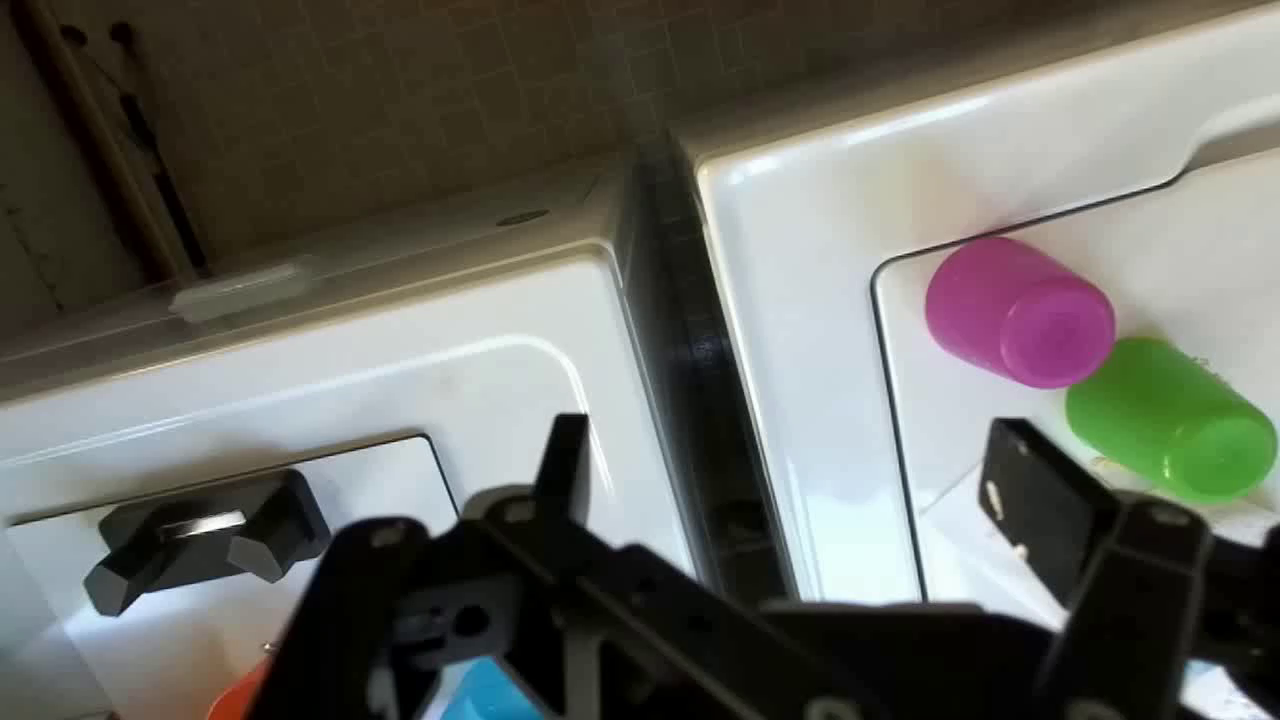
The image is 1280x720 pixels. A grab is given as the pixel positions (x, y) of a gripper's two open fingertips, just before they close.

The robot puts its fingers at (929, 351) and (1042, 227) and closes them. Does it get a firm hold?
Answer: No

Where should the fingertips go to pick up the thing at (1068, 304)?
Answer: [[970, 384], [1074, 249]]

